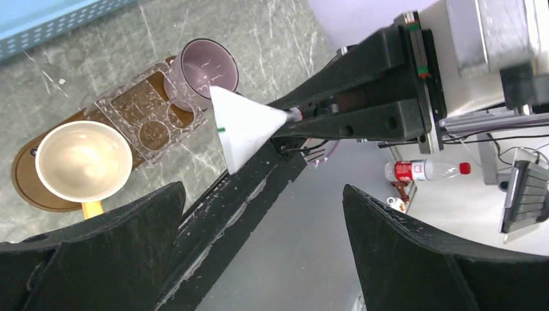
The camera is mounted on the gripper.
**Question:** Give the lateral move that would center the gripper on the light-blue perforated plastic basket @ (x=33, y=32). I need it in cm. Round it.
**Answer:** 27 cm to the left.

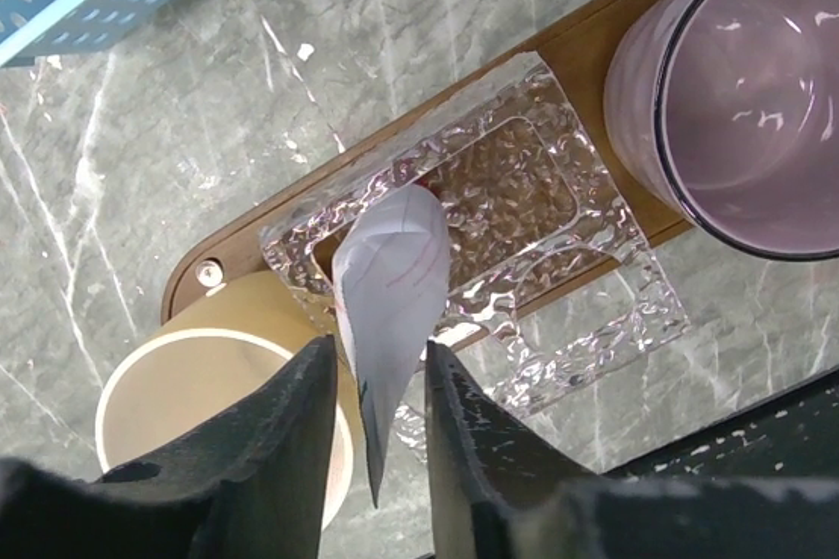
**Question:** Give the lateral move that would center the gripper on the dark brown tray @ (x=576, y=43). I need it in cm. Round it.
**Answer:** 7 cm to the right.

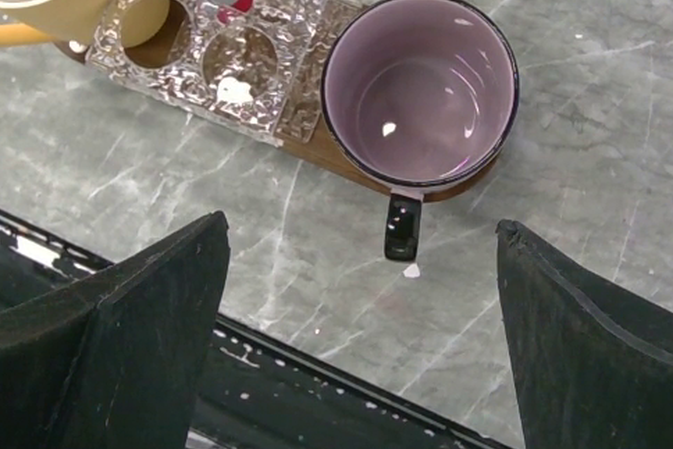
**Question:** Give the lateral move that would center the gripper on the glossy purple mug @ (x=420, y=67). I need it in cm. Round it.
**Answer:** 3 cm to the right.

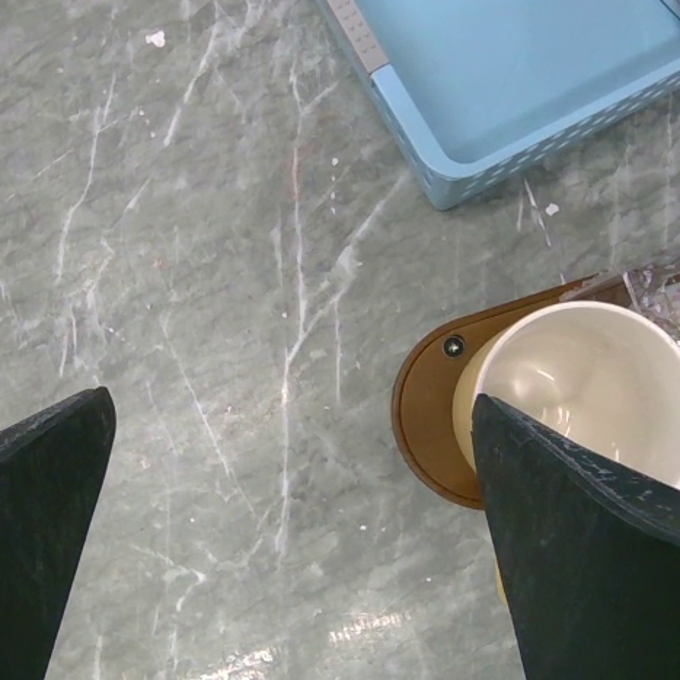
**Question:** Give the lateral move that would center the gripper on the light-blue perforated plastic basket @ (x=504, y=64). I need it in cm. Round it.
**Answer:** 11 cm to the right.

